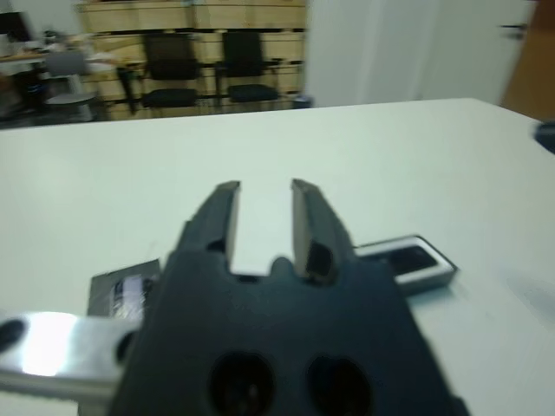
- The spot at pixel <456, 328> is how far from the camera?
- 20.2 centimeters
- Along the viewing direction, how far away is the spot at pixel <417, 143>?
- 52.1 centimeters
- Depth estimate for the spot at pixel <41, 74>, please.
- 247.9 centimeters
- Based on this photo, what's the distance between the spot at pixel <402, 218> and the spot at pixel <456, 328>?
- 14.5 centimeters
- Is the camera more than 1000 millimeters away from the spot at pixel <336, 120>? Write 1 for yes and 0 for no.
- 0
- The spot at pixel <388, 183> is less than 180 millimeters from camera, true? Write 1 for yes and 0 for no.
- 0
